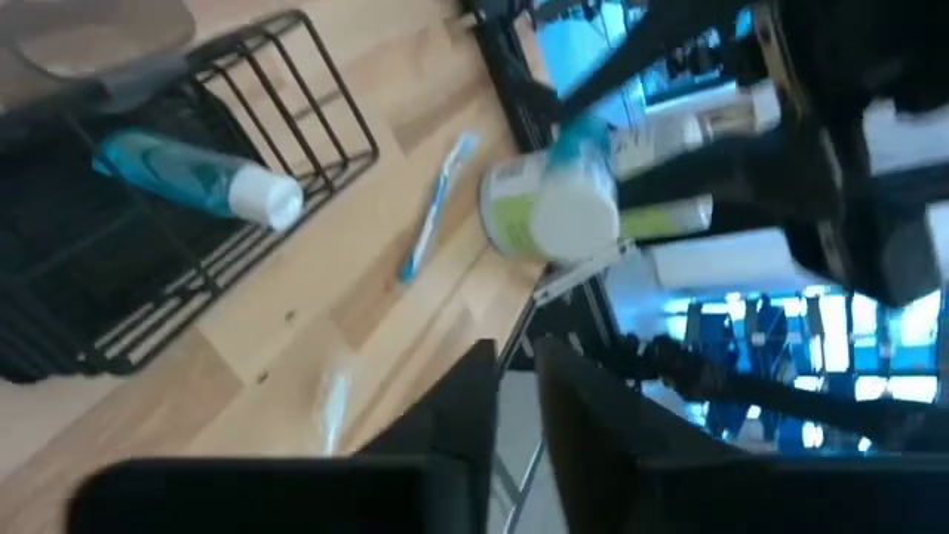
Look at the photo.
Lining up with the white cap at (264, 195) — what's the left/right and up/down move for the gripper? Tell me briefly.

98 mm left and 18 mm up, roughly.

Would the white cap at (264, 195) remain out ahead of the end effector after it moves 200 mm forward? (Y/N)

N

